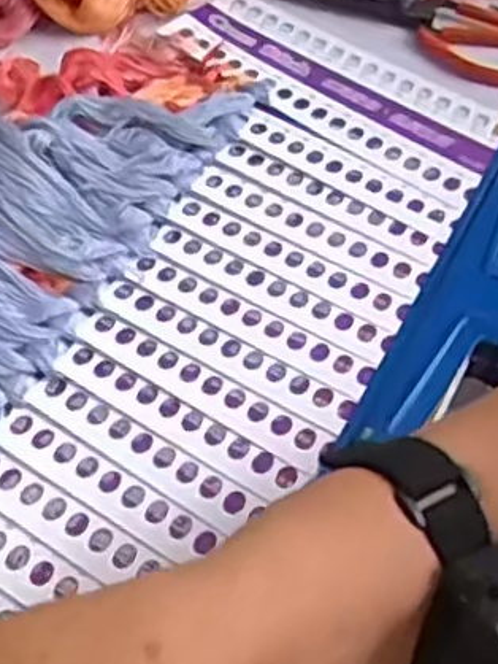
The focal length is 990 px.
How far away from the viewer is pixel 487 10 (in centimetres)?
66.1

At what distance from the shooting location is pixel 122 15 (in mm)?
649

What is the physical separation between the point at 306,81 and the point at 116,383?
0.820 feet

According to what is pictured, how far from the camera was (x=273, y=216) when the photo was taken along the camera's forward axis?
22.00 inches

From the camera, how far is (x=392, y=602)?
0.996ft

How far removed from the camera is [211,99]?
59.7 cm

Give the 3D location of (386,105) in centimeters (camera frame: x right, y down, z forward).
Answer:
(8.5, -14.0, 61.0)

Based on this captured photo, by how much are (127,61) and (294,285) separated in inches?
7.67

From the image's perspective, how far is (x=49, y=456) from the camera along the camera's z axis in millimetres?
471

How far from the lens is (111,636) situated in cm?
26.2

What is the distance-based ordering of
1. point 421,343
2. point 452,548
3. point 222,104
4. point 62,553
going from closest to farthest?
point 452,548
point 62,553
point 421,343
point 222,104

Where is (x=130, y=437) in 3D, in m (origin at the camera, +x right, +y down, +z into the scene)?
(-0.057, 0.050, 0.475)

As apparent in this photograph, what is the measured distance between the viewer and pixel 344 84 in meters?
0.624

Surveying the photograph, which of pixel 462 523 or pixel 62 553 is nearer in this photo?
pixel 462 523

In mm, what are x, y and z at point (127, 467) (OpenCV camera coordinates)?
(-57, 64, 468)

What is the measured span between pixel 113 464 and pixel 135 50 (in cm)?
29.1

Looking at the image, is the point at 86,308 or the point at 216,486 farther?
the point at 86,308

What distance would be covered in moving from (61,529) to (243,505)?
0.083 m

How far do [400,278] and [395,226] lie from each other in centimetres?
3.9

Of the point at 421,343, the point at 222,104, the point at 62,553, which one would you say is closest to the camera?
the point at 62,553

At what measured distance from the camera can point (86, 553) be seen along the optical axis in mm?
443

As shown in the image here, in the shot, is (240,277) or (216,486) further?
(240,277)

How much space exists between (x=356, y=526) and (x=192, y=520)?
0.162 m
